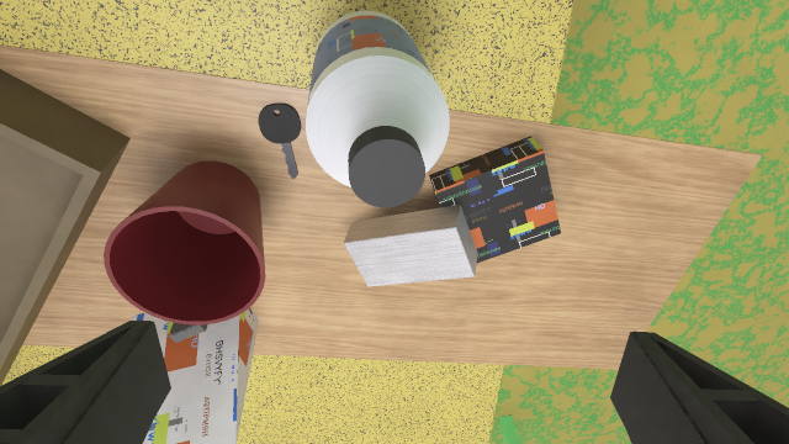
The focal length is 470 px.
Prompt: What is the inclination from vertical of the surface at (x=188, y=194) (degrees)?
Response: 9°

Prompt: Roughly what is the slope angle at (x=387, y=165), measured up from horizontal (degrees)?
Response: 0°

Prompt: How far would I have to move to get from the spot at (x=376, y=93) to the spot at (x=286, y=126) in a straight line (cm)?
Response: 14.0 centimetres

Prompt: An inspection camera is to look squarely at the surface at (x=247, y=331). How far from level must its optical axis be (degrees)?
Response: 0°

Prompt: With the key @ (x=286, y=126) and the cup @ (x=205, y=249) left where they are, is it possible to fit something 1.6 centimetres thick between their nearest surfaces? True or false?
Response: True

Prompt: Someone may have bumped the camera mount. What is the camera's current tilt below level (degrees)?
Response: 56°

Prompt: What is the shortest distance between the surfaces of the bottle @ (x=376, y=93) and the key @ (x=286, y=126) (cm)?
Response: 2.2 centimetres

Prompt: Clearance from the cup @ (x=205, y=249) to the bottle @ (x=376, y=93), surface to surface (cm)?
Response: 6.8 centimetres

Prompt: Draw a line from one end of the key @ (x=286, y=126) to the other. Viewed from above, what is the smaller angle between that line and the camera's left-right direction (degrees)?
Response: 84°

